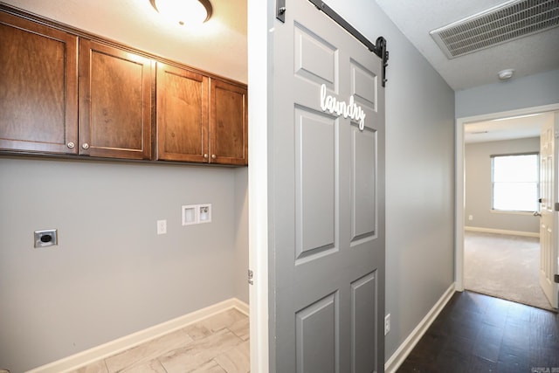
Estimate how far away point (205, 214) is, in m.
2.641
